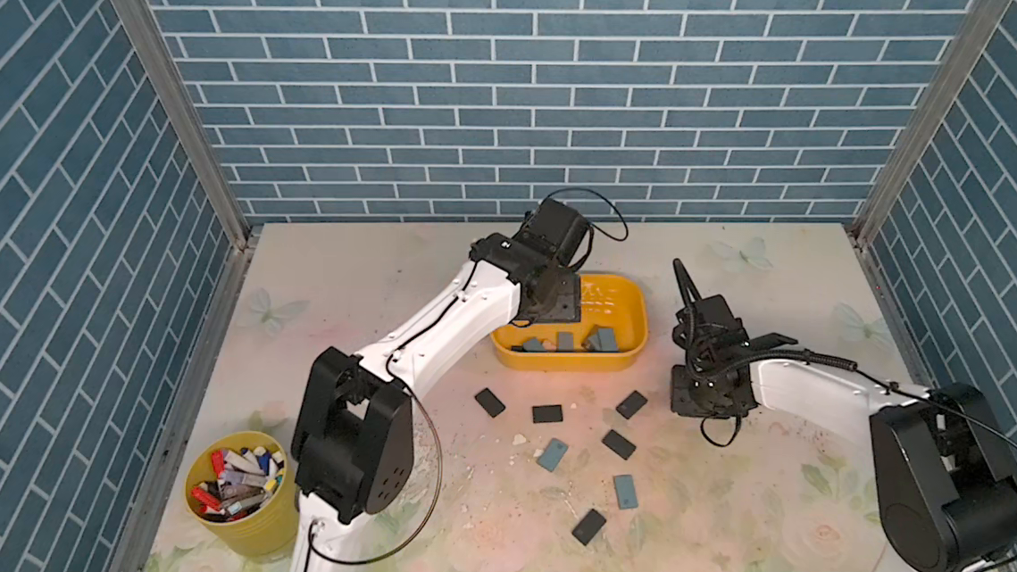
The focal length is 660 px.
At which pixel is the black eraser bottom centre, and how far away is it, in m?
(584, 531), 0.874 m
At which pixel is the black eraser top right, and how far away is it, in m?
(635, 402), 1.000 m
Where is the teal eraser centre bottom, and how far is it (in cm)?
(627, 498), 90.1 cm
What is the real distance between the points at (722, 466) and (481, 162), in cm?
63.5
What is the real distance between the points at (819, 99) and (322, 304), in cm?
88.7
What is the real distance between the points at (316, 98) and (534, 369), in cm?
55.6
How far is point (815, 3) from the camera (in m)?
0.93
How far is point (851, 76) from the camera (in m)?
1.02
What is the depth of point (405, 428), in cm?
54.4
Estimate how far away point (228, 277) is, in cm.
122.6
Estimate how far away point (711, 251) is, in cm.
121.3
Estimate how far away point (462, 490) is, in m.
0.91
